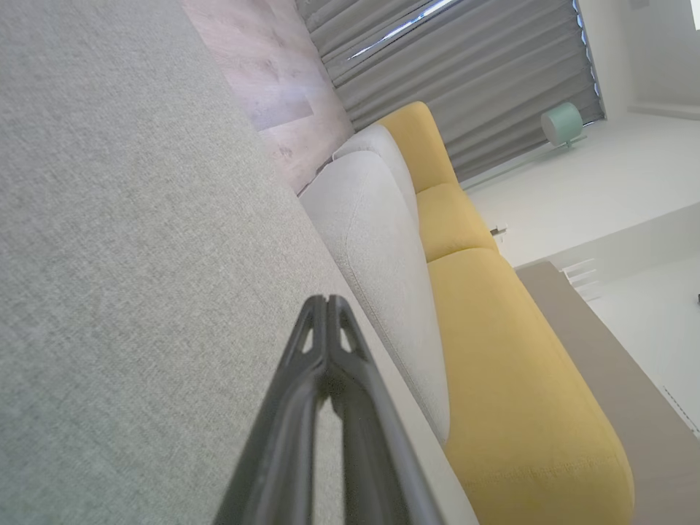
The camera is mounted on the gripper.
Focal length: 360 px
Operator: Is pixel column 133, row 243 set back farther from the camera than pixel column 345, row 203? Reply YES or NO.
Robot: NO
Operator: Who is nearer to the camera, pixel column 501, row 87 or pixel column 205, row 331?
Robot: Pixel column 205, row 331
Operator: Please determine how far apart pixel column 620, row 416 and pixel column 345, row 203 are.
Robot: 102.7 cm
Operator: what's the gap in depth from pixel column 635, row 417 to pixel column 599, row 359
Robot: 22.5 cm
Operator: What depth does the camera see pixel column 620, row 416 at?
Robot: 106.1 cm
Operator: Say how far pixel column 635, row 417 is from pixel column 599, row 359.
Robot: 25.3 cm
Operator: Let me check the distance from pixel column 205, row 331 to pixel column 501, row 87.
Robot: 379.1 cm
